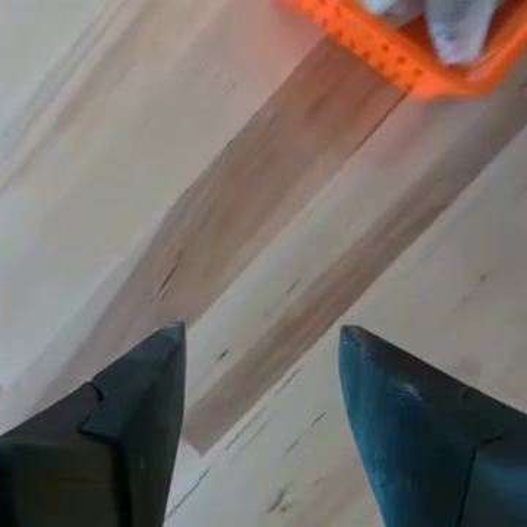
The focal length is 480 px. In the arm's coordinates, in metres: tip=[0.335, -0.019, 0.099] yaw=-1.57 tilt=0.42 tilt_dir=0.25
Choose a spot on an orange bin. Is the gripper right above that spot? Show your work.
Orange bin: at (395, 49)
Spot straight below the gripper: (275, 324)
Offset right in the picture ≈ 0.040 m
Offset up in the picture ≈ 0.091 m
Picture right, in the arm's axes = (cos(yaw), sin(yaw)) = (cos(-1.57), sin(-1.57)) = (0.001, -1.000)
Picture up, in the arm's axes = (-sin(yaw), cos(yaw)) = (1.000, 0.001)
Move = offset right × picture right + offset up × picture up = 0.040 × (0.001, -1.000) + 0.091 × (1.000, 0.001) = (0.091, -0.040) m
New position = tip + move = (0.335, -0.019) + (0.091, -0.040) = (0.426, -0.059) m
Distance to move = √(0.091² + (-0.040)²) = 0.099 m
Lined up (within 0.02 m)? 0.099 ≥ 0.02, so no
